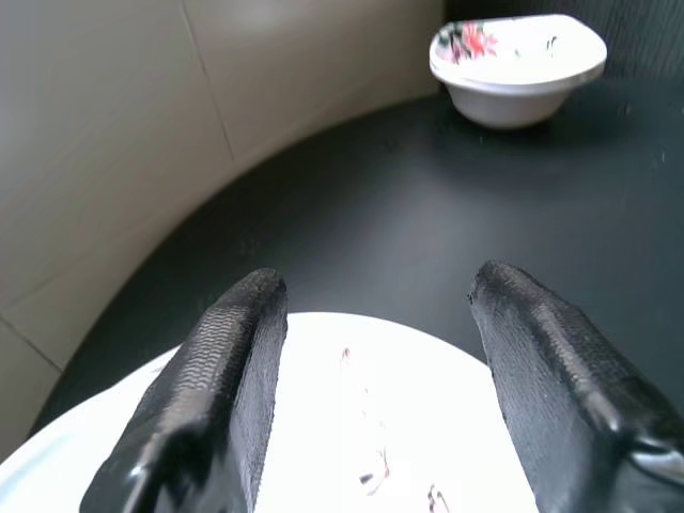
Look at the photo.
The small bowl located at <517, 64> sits 38.3 centimeters from the camera.
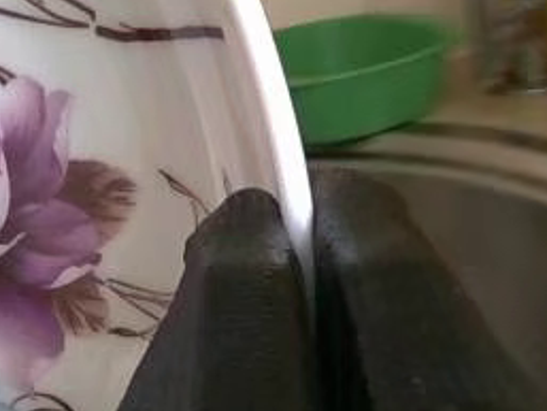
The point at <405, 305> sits 7.0 centimeters from the camera.
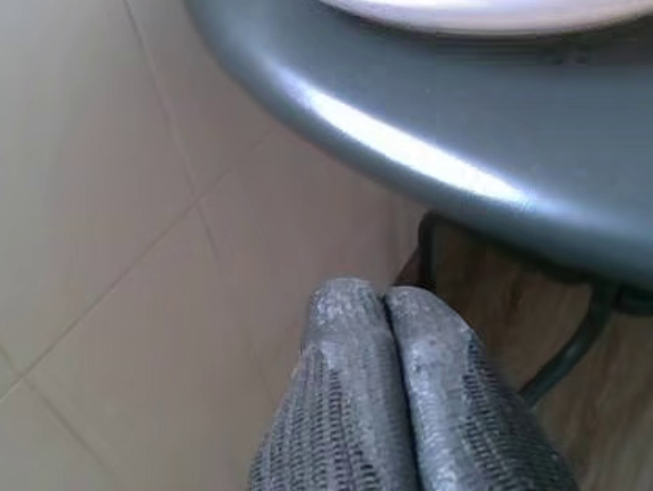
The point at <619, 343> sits 95.7 centimeters from the camera.
